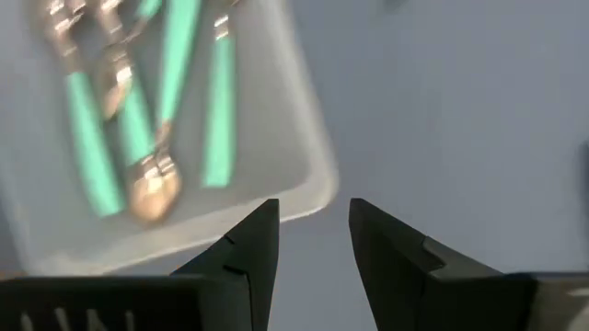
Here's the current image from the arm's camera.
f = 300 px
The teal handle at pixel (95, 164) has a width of 2.2 centimeters.
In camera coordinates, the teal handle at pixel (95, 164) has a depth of 22.2 centimeters.
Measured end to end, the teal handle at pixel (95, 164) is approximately 11.0 centimeters.
